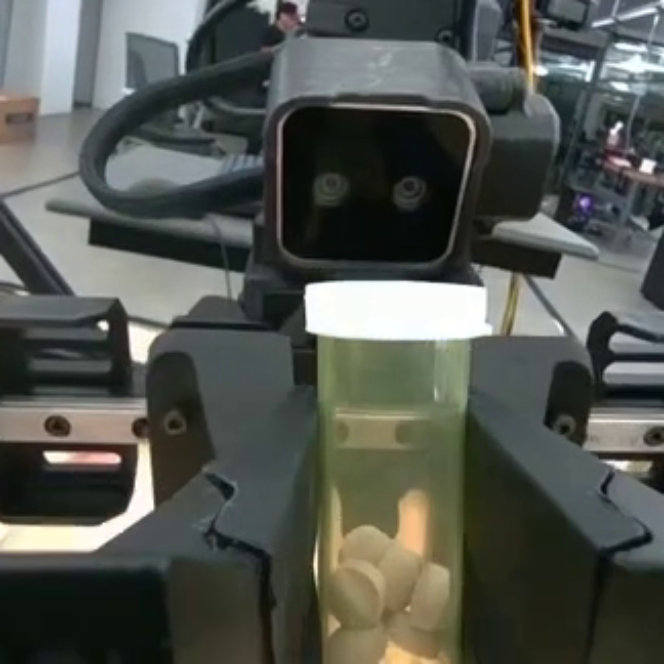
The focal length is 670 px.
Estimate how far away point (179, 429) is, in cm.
13.1
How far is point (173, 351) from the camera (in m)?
0.130
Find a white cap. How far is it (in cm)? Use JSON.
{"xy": [357, 308], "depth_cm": 8.6}
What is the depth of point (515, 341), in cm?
13.5
